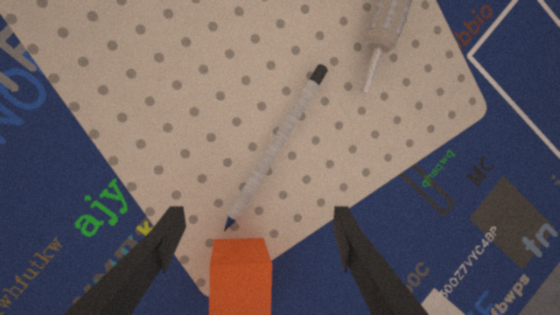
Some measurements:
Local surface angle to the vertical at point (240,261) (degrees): 2 deg
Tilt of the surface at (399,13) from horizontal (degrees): 7 deg
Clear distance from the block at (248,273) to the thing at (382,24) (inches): 5.2 inches
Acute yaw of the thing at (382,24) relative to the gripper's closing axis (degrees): 71 deg
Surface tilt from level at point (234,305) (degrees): 0 deg
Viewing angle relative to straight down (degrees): 10 deg
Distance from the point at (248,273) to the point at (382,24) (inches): 7.5 inches
